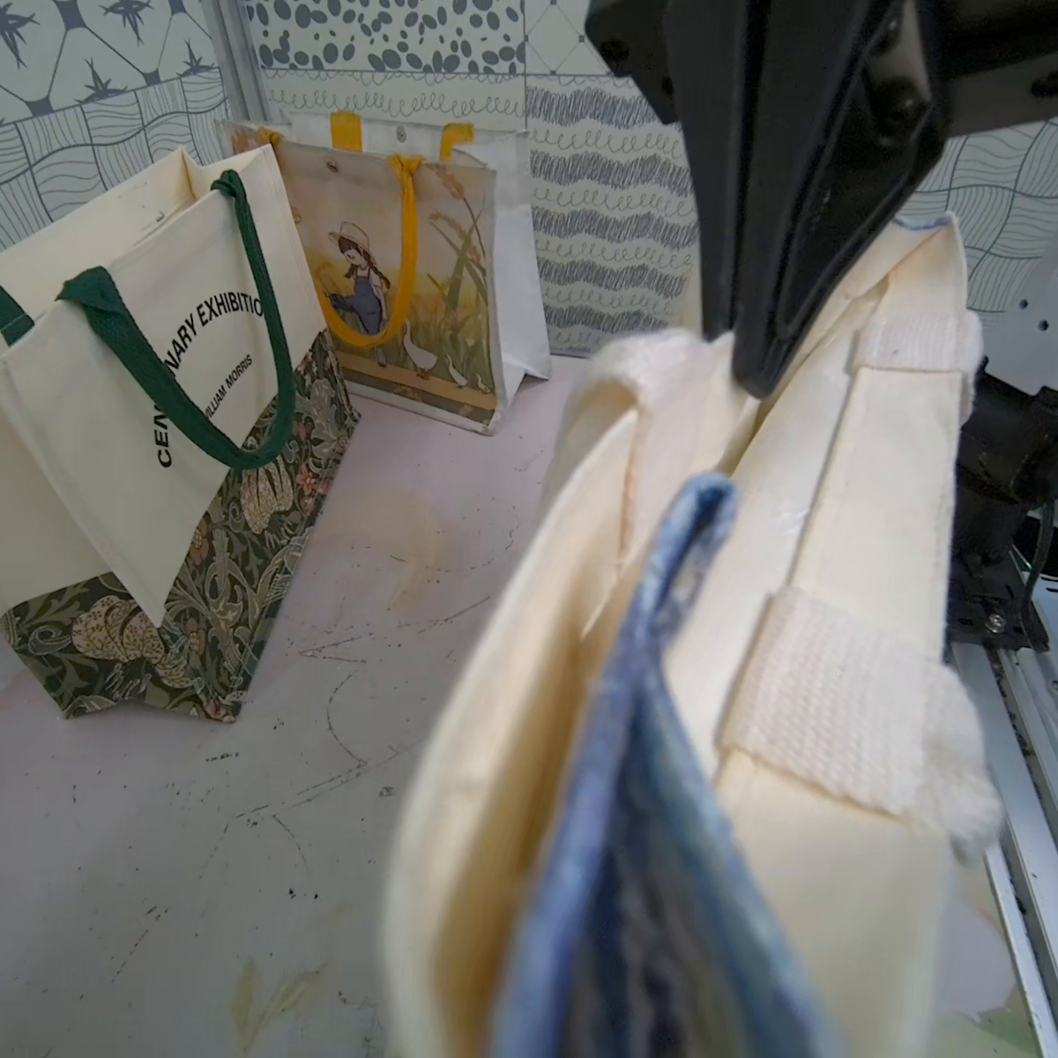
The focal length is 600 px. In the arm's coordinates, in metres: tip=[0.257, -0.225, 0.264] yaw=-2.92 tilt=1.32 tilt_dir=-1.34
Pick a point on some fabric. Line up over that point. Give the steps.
Fabric: pixel (649, 964)
Spot straight below the gripper: below the picture
Gap right in the picture ≈ 0.014 m
Gap up in the picture ≈ -0.019 m, ignoring height (the point only appears above the landing spot because of the viewpoint)
Picture right, in the arm's axes = (cos(yaw), sin(yaw)) = (cos(-2.92), sin(-2.92)) = (-0.976, -0.220)
Picture up, in the arm's axes = (-sin(yaw), cos(yaw)) = (0.220, -0.976)
Move = gap right × picture right + gap up × picture up = 0.014 × (-0.976, -0.220) + (-0.019) × (0.220, -0.976) = (-0.018, 0.015) m
New position = tip + move = (0.257, -0.225) + (-0.018, 0.015) = (0.239, -0.210) m
Distance to move = √((-0.018)² + 0.015²) = 0.023 m
Lined up before the move (within 0.02 m)? 0.023 ≥ 0.02, so no
